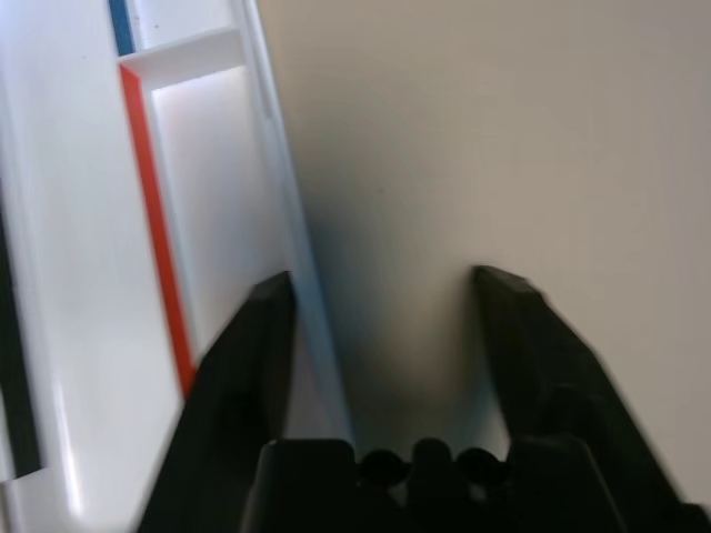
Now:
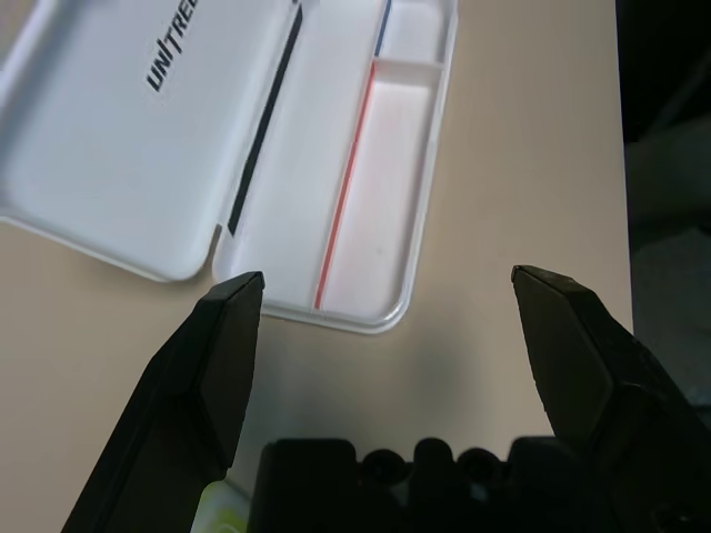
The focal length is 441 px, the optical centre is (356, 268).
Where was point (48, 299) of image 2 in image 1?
out of view
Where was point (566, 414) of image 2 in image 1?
on the gripper
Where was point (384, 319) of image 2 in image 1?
out of view
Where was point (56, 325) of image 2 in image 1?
out of view
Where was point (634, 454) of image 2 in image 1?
on the gripper
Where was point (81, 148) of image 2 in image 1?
out of view
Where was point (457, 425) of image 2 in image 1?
out of view
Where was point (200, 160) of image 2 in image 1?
hidden
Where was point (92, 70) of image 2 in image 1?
out of view
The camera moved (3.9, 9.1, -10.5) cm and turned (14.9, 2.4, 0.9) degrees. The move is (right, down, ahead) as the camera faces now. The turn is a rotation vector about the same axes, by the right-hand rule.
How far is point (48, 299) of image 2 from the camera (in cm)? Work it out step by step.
Match in image 1: out of view, so can't triangulate
Depth ~ 19.7 cm
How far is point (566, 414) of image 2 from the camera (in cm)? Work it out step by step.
Match in image 1: it moves with the camera, so can't triangulate
Depth ~ 9.1 cm
